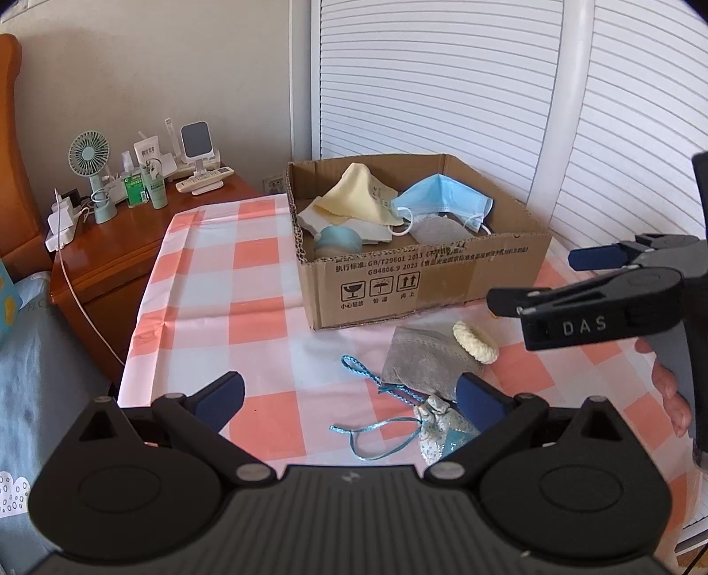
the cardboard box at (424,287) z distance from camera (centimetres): 29
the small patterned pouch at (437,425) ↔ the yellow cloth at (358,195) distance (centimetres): 30
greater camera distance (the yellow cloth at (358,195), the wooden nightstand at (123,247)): wooden nightstand
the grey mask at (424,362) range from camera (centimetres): 25
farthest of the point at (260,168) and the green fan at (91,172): point at (260,168)
